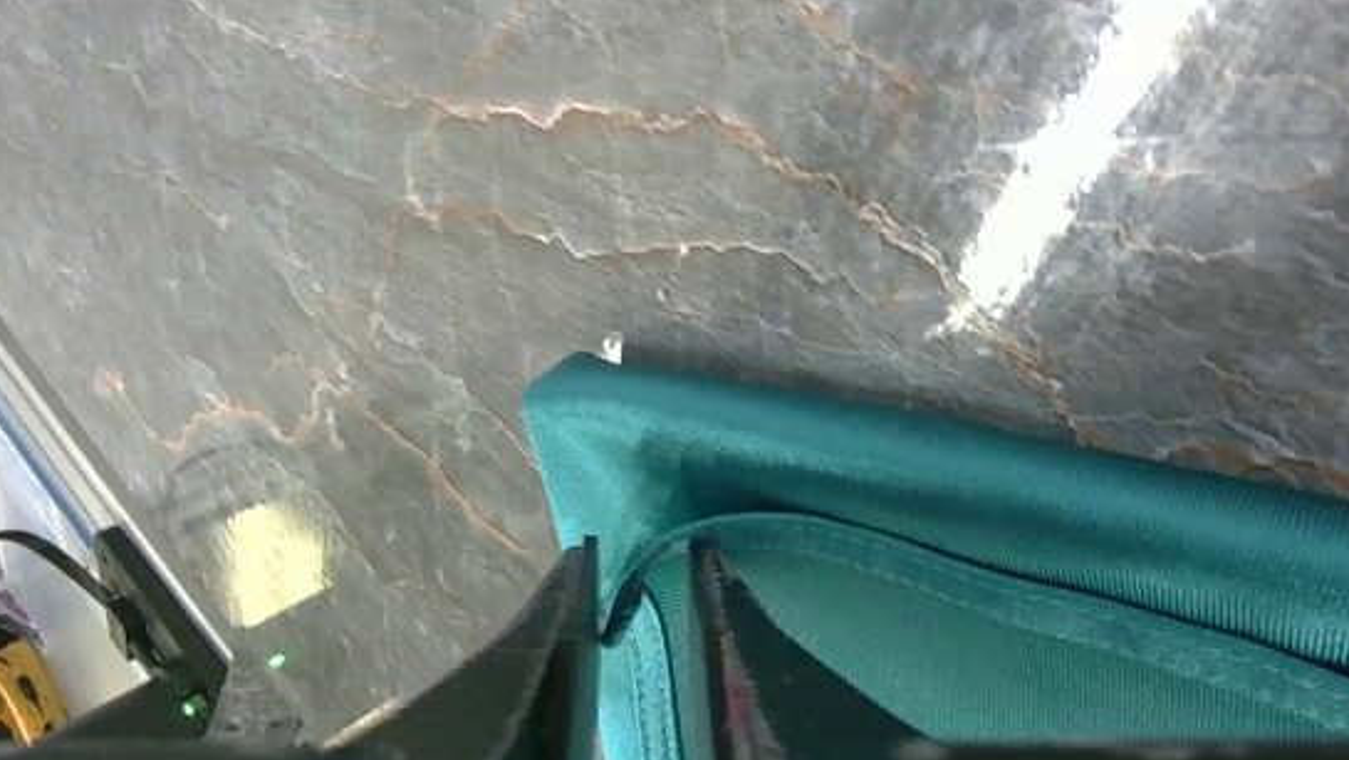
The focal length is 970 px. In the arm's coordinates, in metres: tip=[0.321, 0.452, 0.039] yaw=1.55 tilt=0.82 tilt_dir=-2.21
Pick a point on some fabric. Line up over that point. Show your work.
Fabric: at (1003, 585)
Spot straight below the gripper: (679, 546)
Error right in the picture ≈ 0.051 m
Error up in the picture ≈ 0.013 m (as if seen from straight overhead; perspective puts the point's pixel below the landing spot)
Picture right, in the arm's axes = (cos(yaw), sin(yaw)) = (cos(1.55), sin(1.55)) = (0.021, 1.000)
Picture up, in the arm's axes = (-sin(yaw), cos(yaw)) = (-1.000, 0.021)
Move = error right × picture right + error up × picture up = 0.051 × (0.021, 1.000) + 0.013 × (-1.000, 0.021) = (-0.012, 0.051) m
New position = tip + move = (0.321, 0.452) + (-0.012, 0.051) = (0.309, 0.503) m
Distance to move = √((-0.012)² + 0.051²) = 0.052 m
Lined up before moving (within 0.02 m)? 0.052 ≥ 0.02, so no
